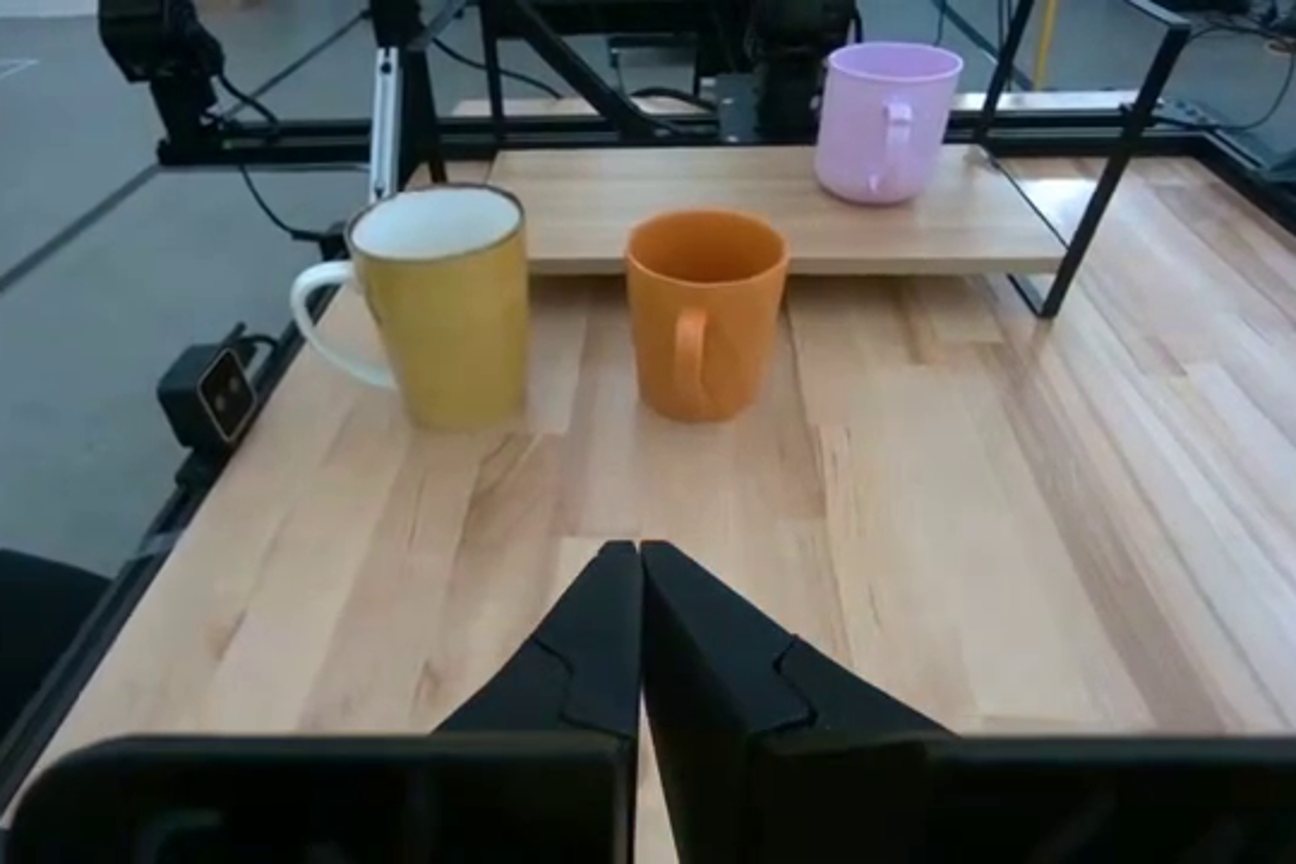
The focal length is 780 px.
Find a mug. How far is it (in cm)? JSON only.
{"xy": [438, 238], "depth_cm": 42.8}
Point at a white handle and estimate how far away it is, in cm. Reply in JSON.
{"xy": [325, 274], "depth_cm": 40.9}
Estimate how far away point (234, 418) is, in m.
0.46
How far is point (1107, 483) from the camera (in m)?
0.41
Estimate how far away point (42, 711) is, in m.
0.34
